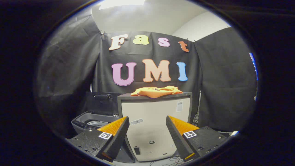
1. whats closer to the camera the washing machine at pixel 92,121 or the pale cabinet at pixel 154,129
pale cabinet
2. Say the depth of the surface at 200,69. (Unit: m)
1.00
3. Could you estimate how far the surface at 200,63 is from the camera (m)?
1.01
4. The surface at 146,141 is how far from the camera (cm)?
32
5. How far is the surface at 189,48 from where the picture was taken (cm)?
100
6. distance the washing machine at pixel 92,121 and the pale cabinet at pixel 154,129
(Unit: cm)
52
